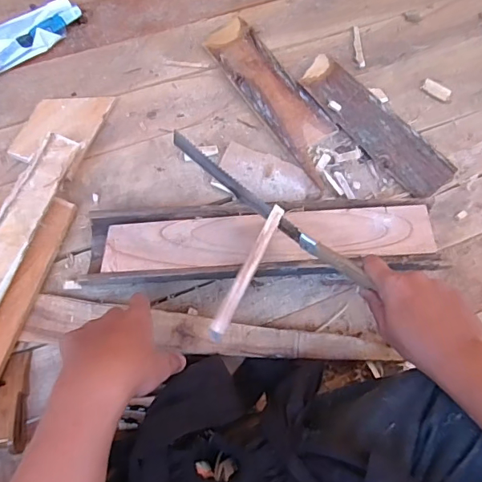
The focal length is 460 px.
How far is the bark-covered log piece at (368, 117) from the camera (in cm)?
65.0
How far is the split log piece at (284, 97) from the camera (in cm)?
67.0
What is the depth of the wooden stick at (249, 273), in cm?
45.7
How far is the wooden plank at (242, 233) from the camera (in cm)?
53.6
